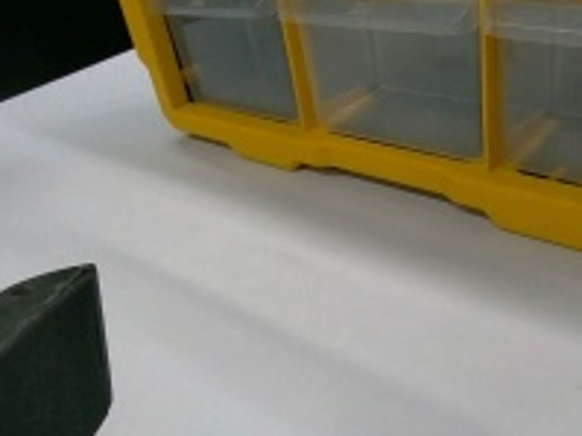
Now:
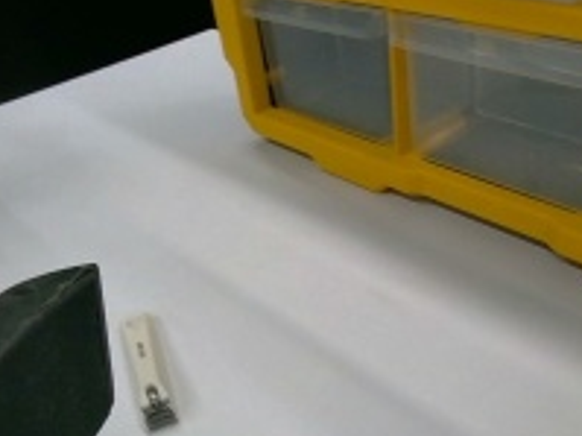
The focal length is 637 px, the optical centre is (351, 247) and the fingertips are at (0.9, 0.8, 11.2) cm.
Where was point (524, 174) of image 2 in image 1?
[420, 133]
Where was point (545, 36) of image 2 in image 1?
out of view
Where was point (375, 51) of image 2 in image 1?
[272, 32]
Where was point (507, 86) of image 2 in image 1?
[411, 62]
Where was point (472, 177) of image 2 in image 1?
[373, 141]
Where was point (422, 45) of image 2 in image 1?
[308, 16]
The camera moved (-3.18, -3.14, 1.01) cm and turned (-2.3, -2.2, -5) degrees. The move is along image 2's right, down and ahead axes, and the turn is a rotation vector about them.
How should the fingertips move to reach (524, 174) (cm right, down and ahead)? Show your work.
Match in image 1: (420, 133)
Lens distortion: small
Without the rotation = (420, 133) rotated by (2.3, 2.2, 5) degrees = (456, 113)
Shift in x = 456 - 524 = -68 px
Pixels from centre = 456 - 351 = 105 px
Depth = (focal length · move right - pixels from centre · move ahead) / shift = (637 · (-3.18) - 105 · 1.01) / (-68) = (-2025.66 - 106.05) / (-68) = -2131.71 / (-68) = 31.3 cm
Right of the camera = (x - centre x) · depth / focal length = (524 - 351) · 31.3 / 637 = 8.5 cm
Down from the camera = (y - centre y) · depth / focal length = (174 - 247) · 31.3 / 637 = -3.6 cm
From the fingertips = (right, down, depth) - fingertips = (8.5, -3.6, 31.3) - (0.9, 0.8, 11.2) = (7.6, -4.4, 20.1) cm
Between the fingers? no
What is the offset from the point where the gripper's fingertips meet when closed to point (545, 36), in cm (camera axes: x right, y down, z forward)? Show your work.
Match in image 1: out of view, so can't triangulate
Depth ≈ 25.7 cm
Right of the camera = (x - centre x) · depth / focal length = (545 - 351) · 25.7 / 637 = 7.8 cm
Down from the camera = (y - centre y) · depth / focal length = (36 - 247) · 25.7 / 637 = -8.5 cm
From the fingertips = (right, down, depth) - fingertips = (7.8, -8.5, 25.7) - (0.9, 0.8, 11.2) = (6.9, -9.3, 14.5) cm
Between the fingers? no
